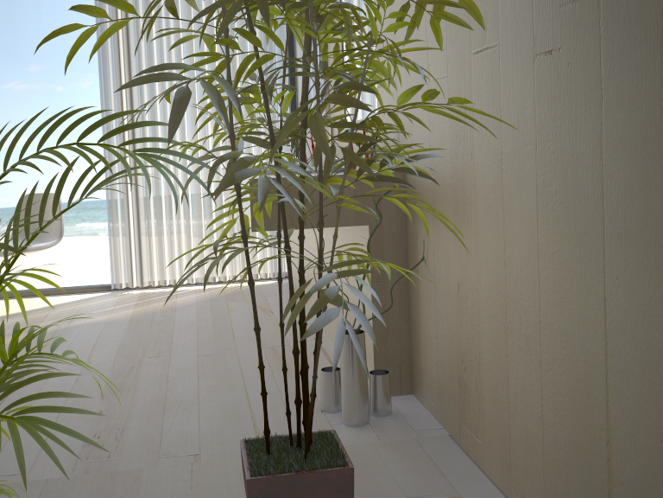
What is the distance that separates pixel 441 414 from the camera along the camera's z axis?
2.38 m

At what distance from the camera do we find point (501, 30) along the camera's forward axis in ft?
5.65

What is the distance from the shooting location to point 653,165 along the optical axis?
1.19 meters

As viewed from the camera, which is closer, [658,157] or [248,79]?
[658,157]

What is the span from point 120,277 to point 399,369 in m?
2.73

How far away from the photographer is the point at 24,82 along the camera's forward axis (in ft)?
46.6

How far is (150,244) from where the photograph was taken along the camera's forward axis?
490 centimetres

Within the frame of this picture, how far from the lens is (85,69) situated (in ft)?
47.5

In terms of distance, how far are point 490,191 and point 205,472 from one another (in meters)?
1.07

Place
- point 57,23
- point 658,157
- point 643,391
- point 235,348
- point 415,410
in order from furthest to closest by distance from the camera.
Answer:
1. point 57,23
2. point 235,348
3. point 415,410
4. point 643,391
5. point 658,157

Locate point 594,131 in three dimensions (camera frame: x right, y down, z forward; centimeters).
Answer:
(47, -21, 136)

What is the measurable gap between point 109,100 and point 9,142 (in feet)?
34.9

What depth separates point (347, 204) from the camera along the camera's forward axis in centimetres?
127

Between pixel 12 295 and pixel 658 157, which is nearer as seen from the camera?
pixel 658 157

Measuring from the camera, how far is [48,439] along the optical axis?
241 centimetres

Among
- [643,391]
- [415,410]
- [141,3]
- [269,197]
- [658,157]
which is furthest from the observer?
[141,3]

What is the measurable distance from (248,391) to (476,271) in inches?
45.6

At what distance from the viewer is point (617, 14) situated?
4.11 ft

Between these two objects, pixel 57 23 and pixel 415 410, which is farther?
pixel 57 23

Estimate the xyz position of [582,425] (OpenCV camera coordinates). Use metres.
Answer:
(0.48, 0.34, 1.49)

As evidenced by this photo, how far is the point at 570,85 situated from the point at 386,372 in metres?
1.33

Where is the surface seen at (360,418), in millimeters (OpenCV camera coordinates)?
(89, 520, 2402)

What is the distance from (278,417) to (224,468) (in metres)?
0.41
